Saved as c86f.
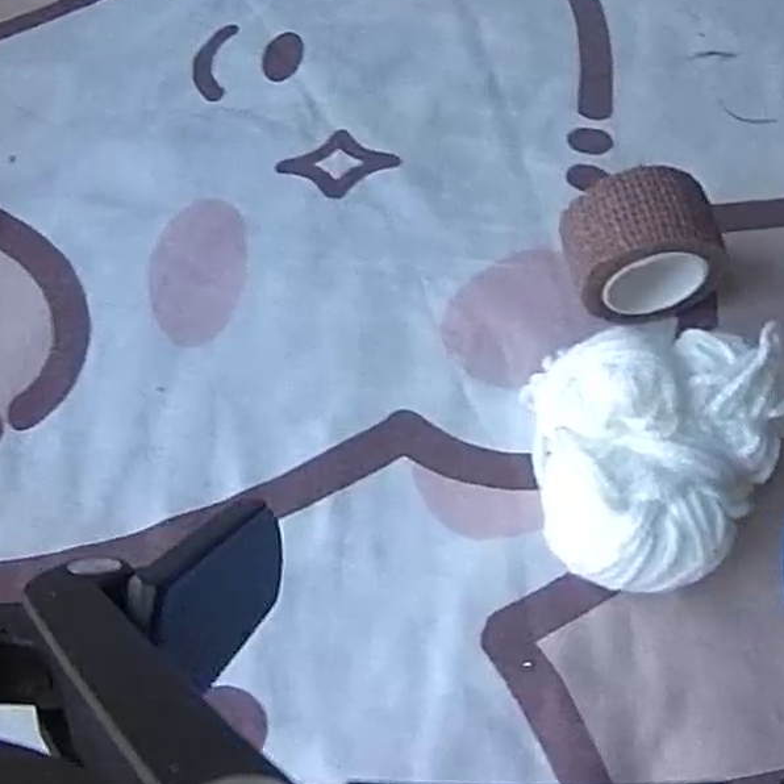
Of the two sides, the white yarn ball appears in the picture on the right.
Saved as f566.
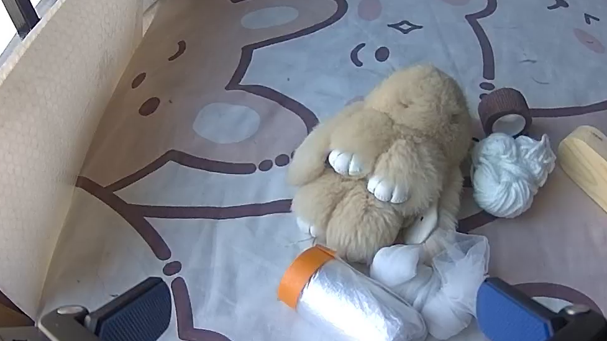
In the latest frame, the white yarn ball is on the right.
